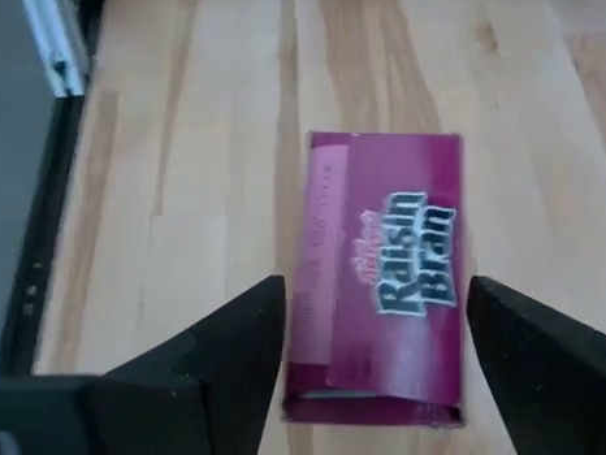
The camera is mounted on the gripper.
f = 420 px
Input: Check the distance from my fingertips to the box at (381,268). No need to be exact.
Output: Around 2 centimetres to the box at (381,268).
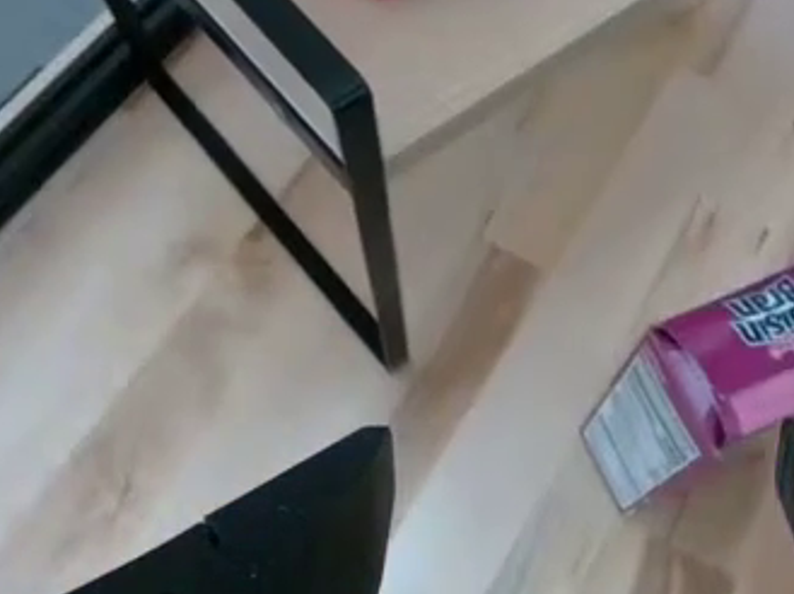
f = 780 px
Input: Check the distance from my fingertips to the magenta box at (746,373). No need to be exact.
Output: Around 13 centimetres to the magenta box at (746,373).
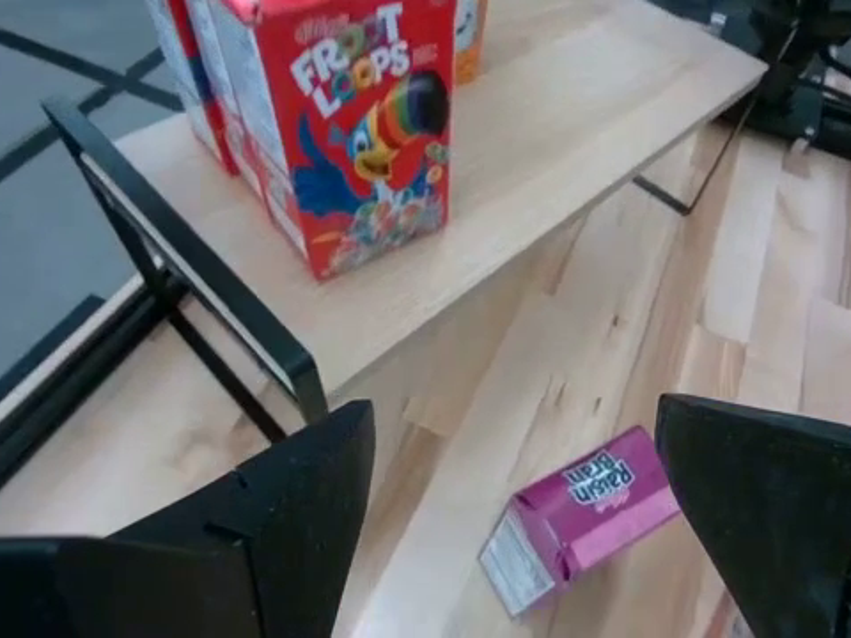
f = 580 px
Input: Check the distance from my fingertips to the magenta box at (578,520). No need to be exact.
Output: Around 15 centimetres to the magenta box at (578,520).
